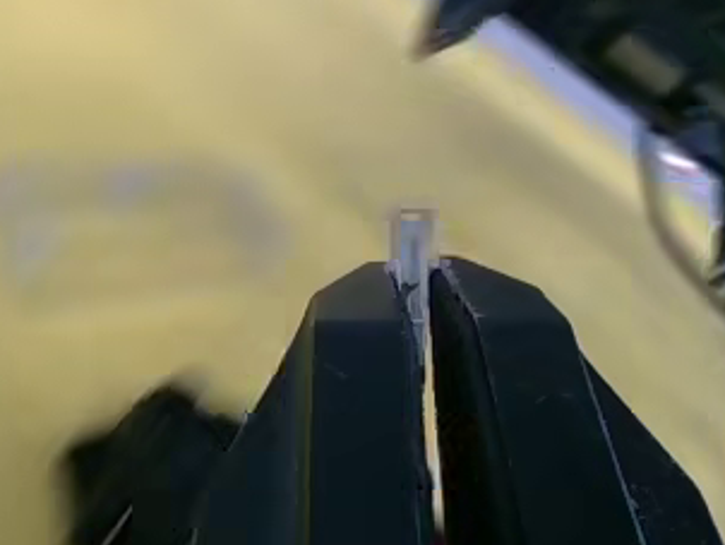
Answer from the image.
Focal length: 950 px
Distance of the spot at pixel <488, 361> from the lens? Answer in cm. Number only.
7.2
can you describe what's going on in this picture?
two black gripper fingers come up from the bottom and pinch a small, pale, see-through piece between their tips. behind them is a blurry yellowish surface with a faint greyish shape on the left. some dark equipment and a thin curved cable show up at the top right.
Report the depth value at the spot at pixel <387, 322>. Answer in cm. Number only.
7.7
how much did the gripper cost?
i can't tell what it cost from a photo.
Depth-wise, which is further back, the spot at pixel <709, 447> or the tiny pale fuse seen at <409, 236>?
spot at pixel <709, 447>
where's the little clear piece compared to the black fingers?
it's held between the tips of the two black fingers, poking out past them.
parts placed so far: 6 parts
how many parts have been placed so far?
6 parts have been placed so far.
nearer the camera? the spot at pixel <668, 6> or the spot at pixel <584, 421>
spot at pixel <584, 421>
